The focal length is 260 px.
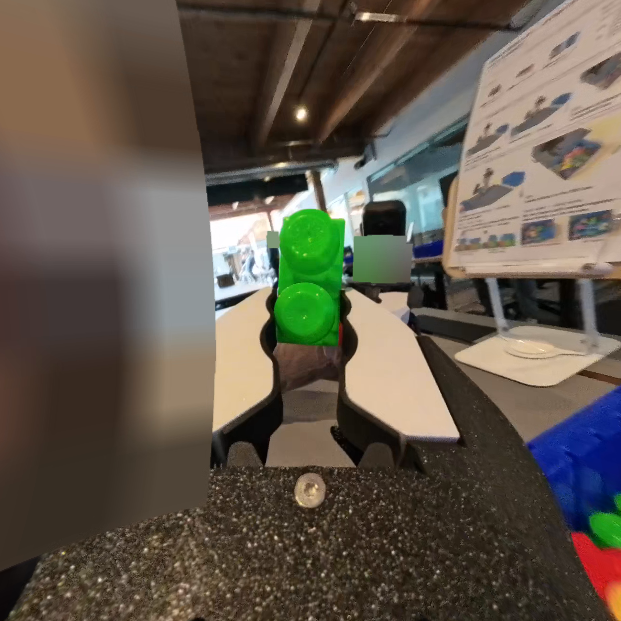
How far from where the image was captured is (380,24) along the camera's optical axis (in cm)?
304.6

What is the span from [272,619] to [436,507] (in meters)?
0.030

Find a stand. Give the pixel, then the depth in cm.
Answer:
(537,151), 42.9 cm

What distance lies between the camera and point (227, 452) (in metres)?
0.063

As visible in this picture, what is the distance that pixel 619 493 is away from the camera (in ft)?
0.678

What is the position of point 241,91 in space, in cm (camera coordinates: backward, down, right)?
(-368.4, -309.4, -97.2)

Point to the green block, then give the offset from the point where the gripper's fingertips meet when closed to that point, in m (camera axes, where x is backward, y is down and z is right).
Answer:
(307, 278), offset (0.021, -0.005, -0.001)

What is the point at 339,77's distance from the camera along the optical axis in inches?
153.86

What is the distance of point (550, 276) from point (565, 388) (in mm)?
173

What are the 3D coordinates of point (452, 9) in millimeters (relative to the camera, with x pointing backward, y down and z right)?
(-3051, -3524, 1661)

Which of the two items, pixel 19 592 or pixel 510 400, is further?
pixel 510 400

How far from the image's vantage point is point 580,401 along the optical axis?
0.348 meters

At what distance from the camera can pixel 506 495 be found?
51 mm

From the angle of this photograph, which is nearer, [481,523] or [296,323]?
[481,523]

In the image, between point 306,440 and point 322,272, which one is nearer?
point 322,272

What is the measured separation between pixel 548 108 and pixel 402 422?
616 mm

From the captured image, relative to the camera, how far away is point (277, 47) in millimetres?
2959

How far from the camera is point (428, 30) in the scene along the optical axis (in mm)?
3394
